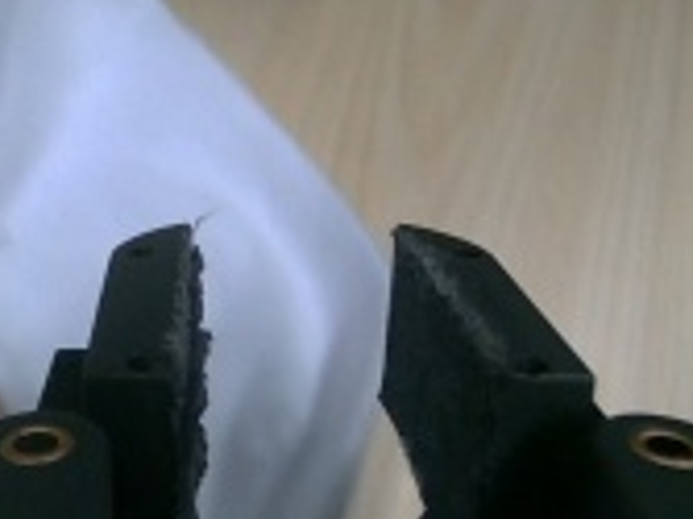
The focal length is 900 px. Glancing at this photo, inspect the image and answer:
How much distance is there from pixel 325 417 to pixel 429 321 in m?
0.051

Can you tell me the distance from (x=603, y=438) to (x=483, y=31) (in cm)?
14.6

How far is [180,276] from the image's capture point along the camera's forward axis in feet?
0.284

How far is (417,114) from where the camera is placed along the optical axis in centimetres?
18.7

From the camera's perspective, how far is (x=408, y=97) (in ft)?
0.619

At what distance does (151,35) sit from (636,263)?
103 mm

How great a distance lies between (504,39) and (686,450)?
0.146 metres

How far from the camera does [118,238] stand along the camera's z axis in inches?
5.87

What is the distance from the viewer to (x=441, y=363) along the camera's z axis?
0.086m

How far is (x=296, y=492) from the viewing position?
12.9cm

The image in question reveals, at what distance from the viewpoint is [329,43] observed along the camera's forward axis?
19.2 centimetres

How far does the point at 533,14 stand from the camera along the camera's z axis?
210mm

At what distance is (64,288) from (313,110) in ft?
0.219

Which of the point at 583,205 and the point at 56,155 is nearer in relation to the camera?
the point at 56,155

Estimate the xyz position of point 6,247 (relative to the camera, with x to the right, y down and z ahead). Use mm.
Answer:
(-55, -2, 139)

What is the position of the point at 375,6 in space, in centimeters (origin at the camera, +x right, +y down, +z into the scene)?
(0.6, -5.6, 20.0)

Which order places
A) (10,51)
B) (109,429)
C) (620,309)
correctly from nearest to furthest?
1. (109,429)
2. (10,51)
3. (620,309)

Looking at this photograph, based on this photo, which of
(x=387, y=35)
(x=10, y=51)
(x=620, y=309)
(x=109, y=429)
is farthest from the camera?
(x=387, y=35)

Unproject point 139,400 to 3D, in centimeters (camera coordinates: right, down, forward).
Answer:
(-1.7, 1.1, 7.1)

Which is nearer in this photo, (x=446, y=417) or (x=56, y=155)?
(x=446, y=417)

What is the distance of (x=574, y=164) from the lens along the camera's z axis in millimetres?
190

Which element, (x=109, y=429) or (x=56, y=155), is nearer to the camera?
(x=109, y=429)
